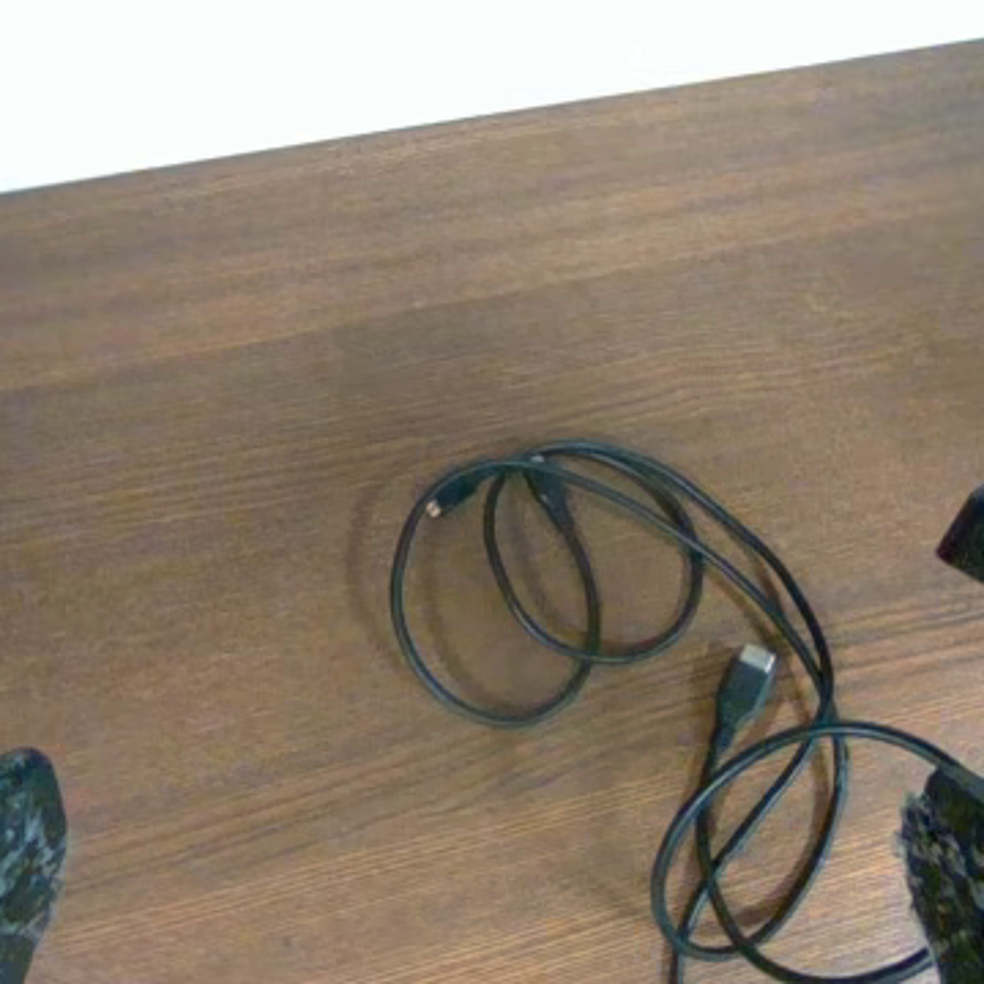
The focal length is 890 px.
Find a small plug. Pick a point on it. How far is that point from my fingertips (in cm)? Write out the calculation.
Where the fingertips would meet: at (496, 808), depth ≈ 9.5 cm
Small plug: at (750, 681), depth ≈ 42.0 cm
Ahead = object depth - fingertip depth = 42.0 - 9.5 = 32.5 cm
Right of the fingertips ≈ 11.7 cm
Down from the fingertips ≈ 5.5 cm
Distance = sqrt(ahead^2 + right^2 + down^2) = sqrt(32.5^2 + 11.7^2 + 5.5^2) = 35.0 cm
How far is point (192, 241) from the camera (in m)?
0.539
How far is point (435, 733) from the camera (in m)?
0.419
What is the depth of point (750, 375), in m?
0.514
